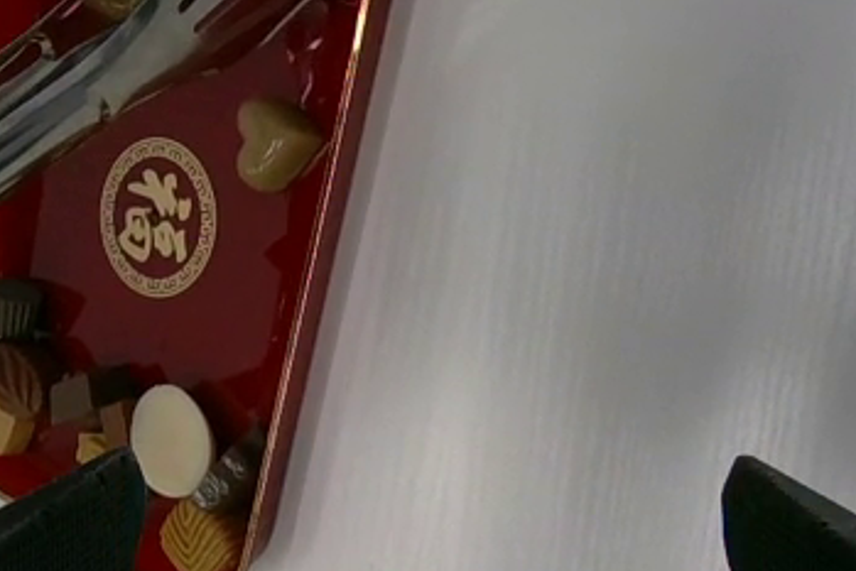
After a quarter turn clockwise of the image, which of the gold emblem @ [158, 199] or the chocolate @ [202, 542] lies closer to the right edge?
=> The gold emblem.
If you spun the picture half a turn, which of the gold emblem @ [158, 199] or the chocolate @ [202, 542] would sit higher in the frame?
=> The chocolate.
The chocolate @ [202, 542] would end up on which side, right or left, if the picture were turned through 360°?
=> Left.
